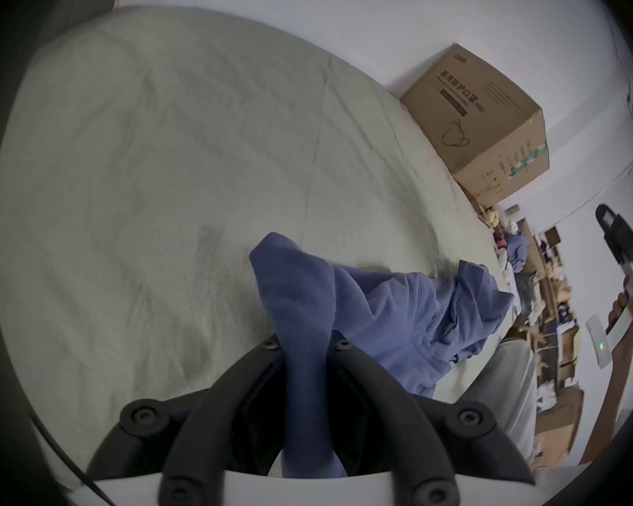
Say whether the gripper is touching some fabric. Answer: Yes, it is.
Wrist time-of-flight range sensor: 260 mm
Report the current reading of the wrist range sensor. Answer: 260 mm
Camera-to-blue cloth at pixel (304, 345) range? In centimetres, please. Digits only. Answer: 9.2
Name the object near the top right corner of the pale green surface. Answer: A cardboard box.
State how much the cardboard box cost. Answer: Can't tell from the photo.
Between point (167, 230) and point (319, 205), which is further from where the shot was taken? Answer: point (319, 205)
